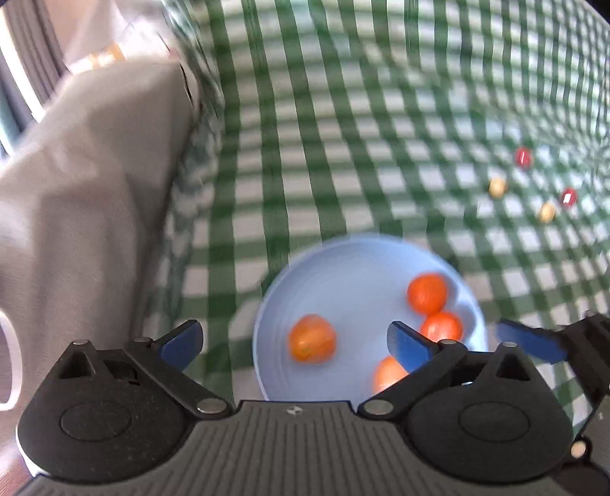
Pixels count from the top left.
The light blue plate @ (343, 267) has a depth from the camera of 25.9 centimetres.
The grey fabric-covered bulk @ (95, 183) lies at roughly 18.0 centimetres from the camera.
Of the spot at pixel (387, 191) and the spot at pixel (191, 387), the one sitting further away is the spot at pixel (387, 191).
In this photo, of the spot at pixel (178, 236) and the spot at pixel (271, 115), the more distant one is the spot at pixel (271, 115).
